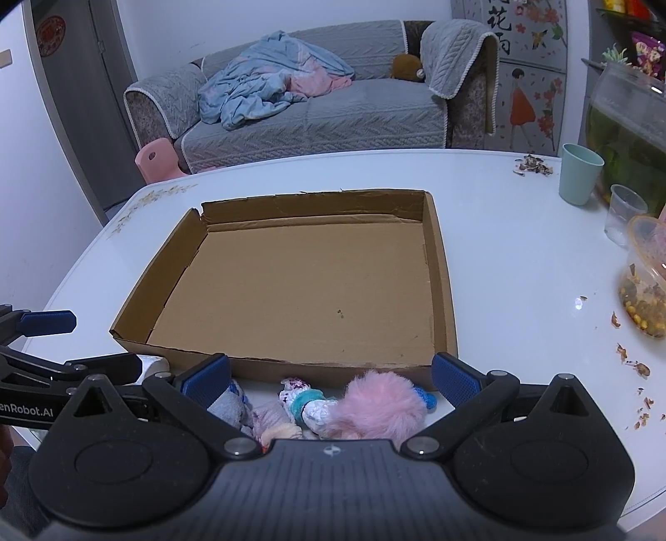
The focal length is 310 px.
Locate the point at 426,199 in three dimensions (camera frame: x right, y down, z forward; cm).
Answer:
(10.9, -9.8, 32.9)

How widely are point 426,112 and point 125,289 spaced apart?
1160mm

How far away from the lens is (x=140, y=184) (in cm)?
193.0

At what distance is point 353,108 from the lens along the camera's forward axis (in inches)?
42.67

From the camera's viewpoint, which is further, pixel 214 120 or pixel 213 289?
pixel 214 120

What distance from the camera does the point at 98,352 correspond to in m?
0.309

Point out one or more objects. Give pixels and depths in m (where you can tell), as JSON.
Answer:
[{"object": "pink fluffy toy", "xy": [379, 406], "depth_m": 0.181}, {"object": "empty shallow cardboard box", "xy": [439, 250], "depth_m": 0.264}, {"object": "grey sofa", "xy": [333, 108], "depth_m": 1.105}, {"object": "clear plastic cup", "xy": [624, 214]}, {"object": "grey sock", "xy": [227, 406], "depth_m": 0.202}, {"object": "green cup", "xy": [579, 173], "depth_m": 0.325}]

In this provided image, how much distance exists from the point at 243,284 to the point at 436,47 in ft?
4.104

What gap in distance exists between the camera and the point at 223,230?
0.427m

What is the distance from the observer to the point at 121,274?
0.415 meters

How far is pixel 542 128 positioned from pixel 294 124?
1244 mm

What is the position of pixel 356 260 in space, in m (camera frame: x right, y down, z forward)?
(0.029, -0.027, 0.340)

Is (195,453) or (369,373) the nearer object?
(195,453)

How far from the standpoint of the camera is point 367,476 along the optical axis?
0.048 meters

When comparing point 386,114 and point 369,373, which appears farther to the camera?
point 386,114

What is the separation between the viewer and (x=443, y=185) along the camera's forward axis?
436mm

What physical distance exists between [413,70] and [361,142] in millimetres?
567

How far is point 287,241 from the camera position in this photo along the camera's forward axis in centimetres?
38.4
